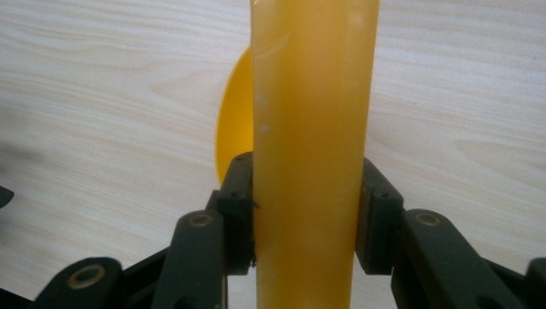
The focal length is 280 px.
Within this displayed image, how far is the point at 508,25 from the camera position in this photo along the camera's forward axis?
183 millimetres

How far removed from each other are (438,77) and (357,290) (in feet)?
0.560

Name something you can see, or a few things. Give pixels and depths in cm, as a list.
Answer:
- yellow handle (312, 129): 7.0 cm

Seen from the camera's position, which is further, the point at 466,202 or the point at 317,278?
the point at 466,202

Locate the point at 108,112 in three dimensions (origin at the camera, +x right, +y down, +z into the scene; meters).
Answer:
(-0.148, -0.038, 0.252)

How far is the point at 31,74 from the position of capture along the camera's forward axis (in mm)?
265

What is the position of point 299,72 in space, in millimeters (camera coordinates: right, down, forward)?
(6, -20, 67)

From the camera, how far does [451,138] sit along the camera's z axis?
0.197 meters

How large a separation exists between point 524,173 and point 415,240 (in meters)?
0.190

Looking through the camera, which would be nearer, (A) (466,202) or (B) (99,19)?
(A) (466,202)

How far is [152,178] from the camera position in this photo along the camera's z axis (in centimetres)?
24.9

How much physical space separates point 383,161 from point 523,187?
93 millimetres

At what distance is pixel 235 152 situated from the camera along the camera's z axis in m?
0.183

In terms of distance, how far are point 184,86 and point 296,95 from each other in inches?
7.40

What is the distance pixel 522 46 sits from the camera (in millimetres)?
183

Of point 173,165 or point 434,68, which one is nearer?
point 434,68

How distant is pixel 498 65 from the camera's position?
0.187 m

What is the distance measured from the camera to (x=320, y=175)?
2.89 inches
